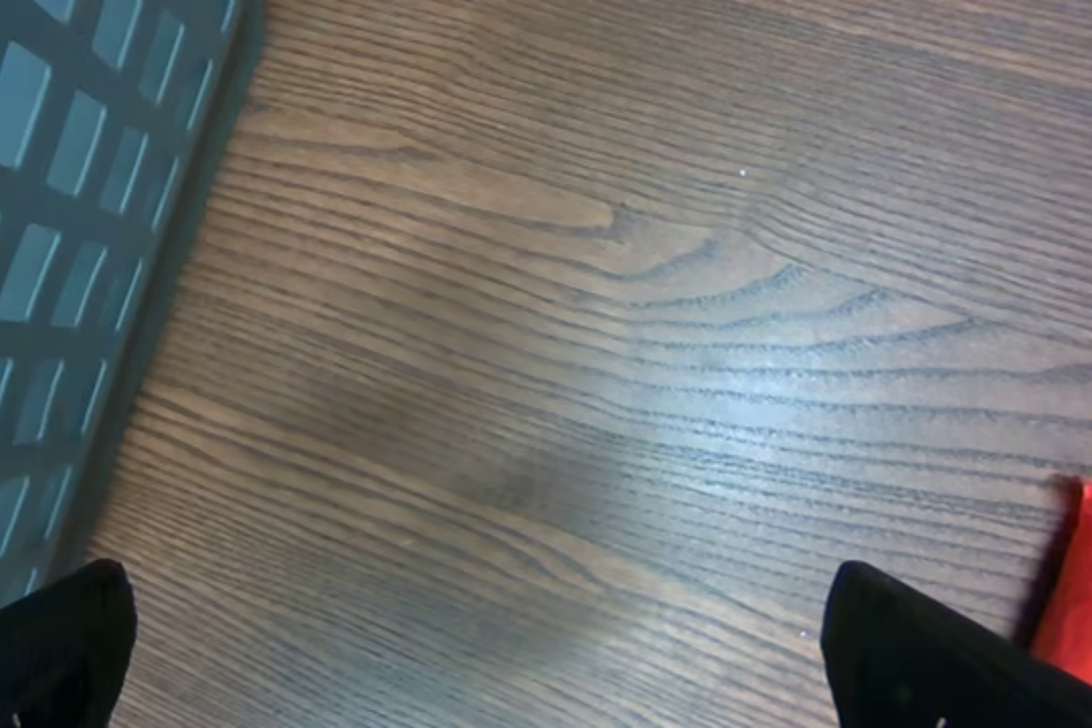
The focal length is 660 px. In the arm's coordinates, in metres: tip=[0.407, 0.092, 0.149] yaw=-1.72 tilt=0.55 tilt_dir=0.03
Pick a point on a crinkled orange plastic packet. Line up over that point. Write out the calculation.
Crinkled orange plastic packet: at (1074, 635)
Where the gripper would land: (507, 489)
Error right in the image: about 0.188 m
Error up in the image: about -0.042 m
Image right, in the arm's axes = (cos(yaw), sin(yaw)) = (cos(-1.72), sin(-1.72)) = (-0.149, -0.989)
Image up, in the arm's axes = (-sin(yaw), cos(yaw)) = (0.989, -0.149)
Move = error right * image right + error up * image up = 0.188 * (-0.149, -0.989) + (-0.042) * (0.989, -0.149) = (-0.070, -0.180) m
Goal = tip + move = (0.407, 0.092) + (-0.070, -0.180) = (0.337, -0.088) m
Length of the move = sqrt((-0.070)^2 + (-0.180)^2) = 0.193 m
Lined up already (within 0.02 m)? 0.193 >= 0.02, so no
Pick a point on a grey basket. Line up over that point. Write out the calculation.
Grey basket: at (31, 114)
Where the gripper would land: (507, 489)
Error right in the image: about -0.107 m
Error up in the image: about 0.096 m
Image right, in the arm's axes = (cos(yaw), sin(yaw)) = (cos(-1.72), sin(-1.72)) = (-0.149, -0.989)
Image up, in the arm's axes = (-sin(yaw), cos(yaw)) = (0.989, -0.149)
Move = error right * image right + error up * image up = -0.107 * (-0.149, -0.989) + 0.096 * (0.989, -0.149) = (0.111, 0.092) m
Goal = tip + move = (0.407, 0.092) + (0.111, 0.092) = (0.518, 0.184) m
Length of the move = sqrt(0.111^2 + 0.092^2) = 0.144 m
Lined up already (within 0.02 m)? 0.144 >= 0.02, so no
